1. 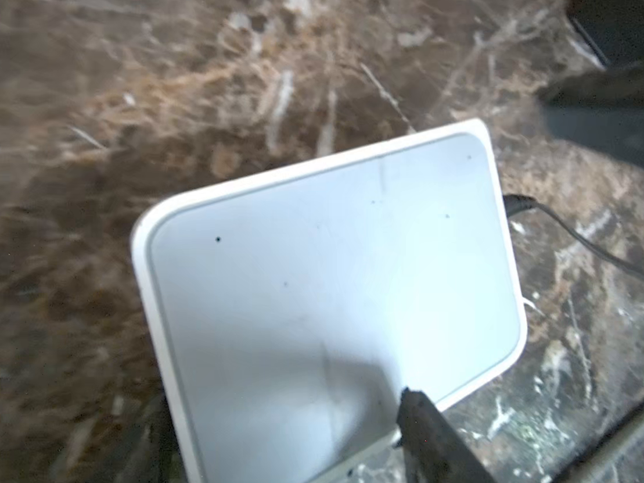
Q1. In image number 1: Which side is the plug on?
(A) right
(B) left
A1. (A) right

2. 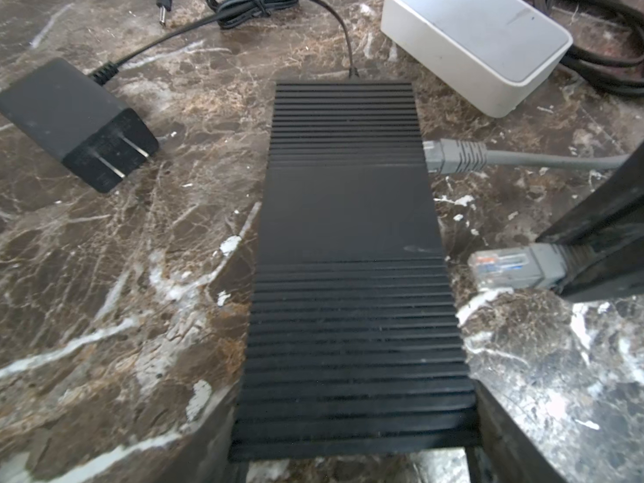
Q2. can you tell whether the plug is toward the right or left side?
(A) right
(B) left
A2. (B) left

